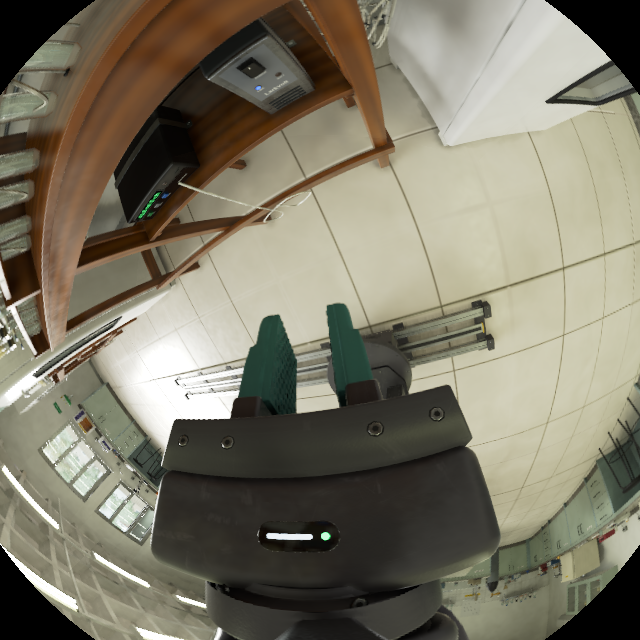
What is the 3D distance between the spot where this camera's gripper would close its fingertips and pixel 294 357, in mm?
17

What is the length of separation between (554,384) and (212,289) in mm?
2505

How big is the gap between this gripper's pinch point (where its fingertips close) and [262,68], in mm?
348

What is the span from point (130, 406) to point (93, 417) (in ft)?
3.443

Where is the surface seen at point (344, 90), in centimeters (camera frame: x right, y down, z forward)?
(4.1, -38.4, 25.9)

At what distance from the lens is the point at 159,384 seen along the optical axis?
97.03 inches

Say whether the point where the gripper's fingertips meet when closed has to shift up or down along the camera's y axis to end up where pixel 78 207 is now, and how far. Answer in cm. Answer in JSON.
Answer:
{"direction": "up", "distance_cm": 15.9}

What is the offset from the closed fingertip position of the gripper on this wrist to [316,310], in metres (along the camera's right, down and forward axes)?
(-0.014, -0.062, 1.197)

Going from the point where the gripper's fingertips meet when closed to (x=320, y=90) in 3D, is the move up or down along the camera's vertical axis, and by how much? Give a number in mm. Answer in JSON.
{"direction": "up", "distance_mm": 404}

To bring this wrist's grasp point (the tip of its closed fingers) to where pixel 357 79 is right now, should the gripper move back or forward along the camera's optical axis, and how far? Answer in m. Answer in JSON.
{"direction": "forward", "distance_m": 0.091}

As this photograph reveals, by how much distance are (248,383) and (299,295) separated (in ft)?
4.093

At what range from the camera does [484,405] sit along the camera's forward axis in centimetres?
124.8

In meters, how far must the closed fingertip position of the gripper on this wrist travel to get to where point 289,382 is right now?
0.031

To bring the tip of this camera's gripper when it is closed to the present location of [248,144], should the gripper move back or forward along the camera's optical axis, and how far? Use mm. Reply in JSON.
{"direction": "forward", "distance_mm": 215}

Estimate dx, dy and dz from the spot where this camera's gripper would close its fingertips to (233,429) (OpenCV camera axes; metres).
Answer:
(-0.021, 0.025, -0.067)

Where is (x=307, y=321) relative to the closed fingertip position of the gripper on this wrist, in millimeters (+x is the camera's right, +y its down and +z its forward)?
(-68, 0, 1246)

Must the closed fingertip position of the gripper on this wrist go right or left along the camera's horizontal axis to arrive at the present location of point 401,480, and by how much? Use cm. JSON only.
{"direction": "right", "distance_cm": 2.5}

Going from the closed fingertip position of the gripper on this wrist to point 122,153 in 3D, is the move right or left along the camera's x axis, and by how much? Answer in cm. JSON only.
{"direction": "left", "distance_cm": 21.9}

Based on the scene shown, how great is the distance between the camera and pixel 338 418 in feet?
0.203

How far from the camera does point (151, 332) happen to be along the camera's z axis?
79.32 inches
